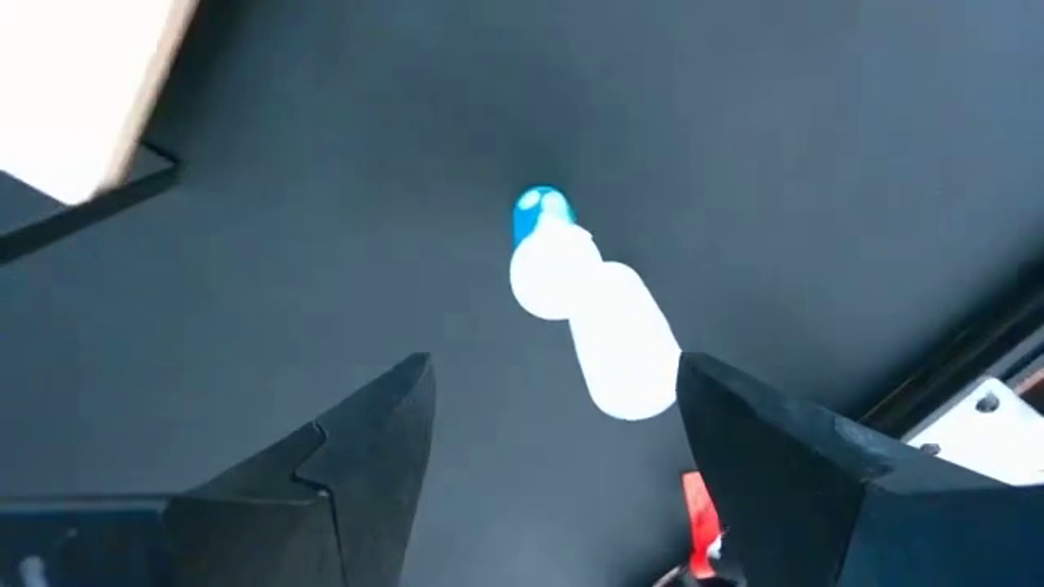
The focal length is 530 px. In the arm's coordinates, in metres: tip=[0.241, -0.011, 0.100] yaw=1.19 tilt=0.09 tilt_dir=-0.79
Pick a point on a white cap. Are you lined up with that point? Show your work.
White cap: pixel (544, 229)
Where the gripper would land: (558, 261)
Offset right in the image ~ -0.005 m
Offset up in the image ~ 0.007 m
Image right, in the arm's axes = (cos(yaw), sin(yaw)) = (cos(1.19), sin(1.19)) = (0.372, 0.928)
Image up, in the arm's axes = (-sin(yaw), cos(yaw)) = (-0.928, 0.372)
Move = offset right * image right + offset up * image up = -0.005 * (0.372, 0.928) + 0.007 * (-0.928, 0.372) = (-0.008, -0.002) m
Goal = tip + move = (0.241, -0.011) + (-0.008, -0.002) = (0.233, -0.013) m
Length of the move = sqrt((-0.008)**2 + (-0.002)**2) = 0.008 m
Lined up (within 0.02 m)? 0.008 < 0.02, so yes
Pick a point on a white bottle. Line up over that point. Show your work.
White bottle: pixel (628, 353)
Where the gripper would land: (558, 261)
Offset right in the image ~ 0.021 m
Offset up in the image ~ -0.021 m
Image right, in the arm's axes = (cos(yaw), sin(yaw)) = (cos(1.19), sin(1.19)) = (0.372, 0.928)
Image up, in the arm's axes = (-sin(yaw), cos(yaw)) = (-0.928, 0.372)
Move = offset right * image right + offset up * image up = 0.021 * (0.372, 0.928) + (-0.021) * (-0.928, 0.372) = (0.027, 0.012) m
Goal = tip + move = (0.241, -0.011) + (0.027, 0.012) = (0.268, 0.001) m
Length of the move = sqrt(0.027**2 + 0.012**2) = 0.030 m
Lined up before the move (within 0.02 m)? 0.030 >= 0.02, so no
